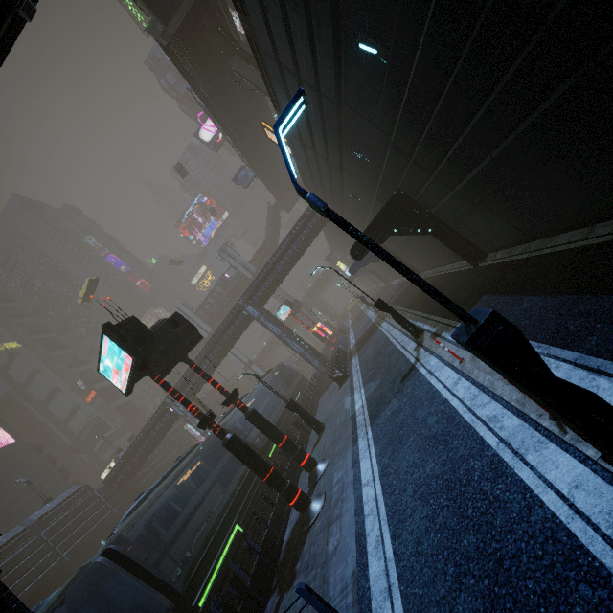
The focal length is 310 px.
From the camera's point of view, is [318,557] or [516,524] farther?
[318,557]

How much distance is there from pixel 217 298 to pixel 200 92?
37.3 meters

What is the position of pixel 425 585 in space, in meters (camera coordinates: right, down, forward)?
(1.87, 4.38, 4.80)

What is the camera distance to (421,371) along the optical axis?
10.9 metres

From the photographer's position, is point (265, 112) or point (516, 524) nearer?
point (516, 524)

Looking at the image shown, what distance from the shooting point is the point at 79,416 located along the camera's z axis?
2534 inches

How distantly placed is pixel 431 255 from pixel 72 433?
78946 mm

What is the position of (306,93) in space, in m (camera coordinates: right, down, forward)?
(0.02, -8.26, 11.88)

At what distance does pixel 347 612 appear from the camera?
588 centimetres

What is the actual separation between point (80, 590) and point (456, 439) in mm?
11368

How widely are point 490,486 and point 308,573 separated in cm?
590

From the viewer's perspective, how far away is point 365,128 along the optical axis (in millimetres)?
11672

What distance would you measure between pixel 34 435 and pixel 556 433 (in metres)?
91.3

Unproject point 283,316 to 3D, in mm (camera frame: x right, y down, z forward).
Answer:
(-3086, 1323, 40312)

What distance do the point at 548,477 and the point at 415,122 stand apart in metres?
9.05

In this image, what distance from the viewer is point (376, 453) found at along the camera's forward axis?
9.48 metres

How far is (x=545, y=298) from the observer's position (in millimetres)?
7379

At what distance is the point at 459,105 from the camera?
729cm

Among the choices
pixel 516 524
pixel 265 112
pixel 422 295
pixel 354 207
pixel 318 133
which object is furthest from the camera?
pixel 265 112

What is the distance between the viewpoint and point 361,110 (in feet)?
35.3

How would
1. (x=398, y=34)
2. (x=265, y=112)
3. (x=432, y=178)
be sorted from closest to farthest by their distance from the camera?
(x=398, y=34) → (x=432, y=178) → (x=265, y=112)

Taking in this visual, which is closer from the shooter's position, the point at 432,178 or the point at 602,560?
the point at 602,560

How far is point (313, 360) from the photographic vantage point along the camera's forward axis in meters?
33.0
